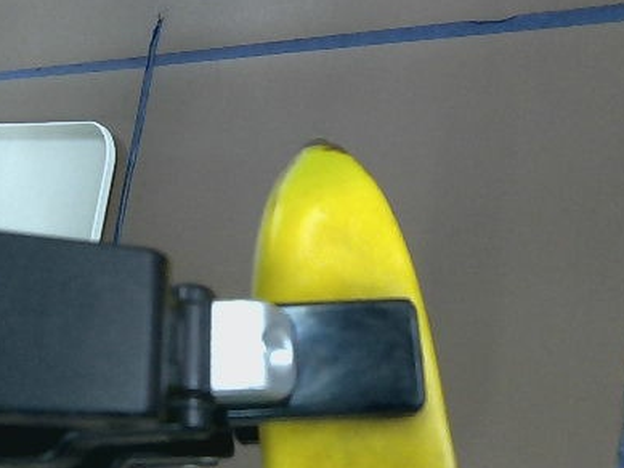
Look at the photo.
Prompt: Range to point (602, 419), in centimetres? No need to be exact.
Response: Point (602, 419) sits about 37 cm away.

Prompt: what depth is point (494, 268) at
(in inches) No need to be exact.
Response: 16 in from the camera.

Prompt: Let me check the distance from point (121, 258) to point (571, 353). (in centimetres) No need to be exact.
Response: Roughly 32 cm in a straight line.

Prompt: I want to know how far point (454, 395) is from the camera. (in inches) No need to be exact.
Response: The camera is 16 in from point (454, 395).

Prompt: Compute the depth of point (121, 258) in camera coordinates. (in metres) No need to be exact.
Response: Around 0.11 m.

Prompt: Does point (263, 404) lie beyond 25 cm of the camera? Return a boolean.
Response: false

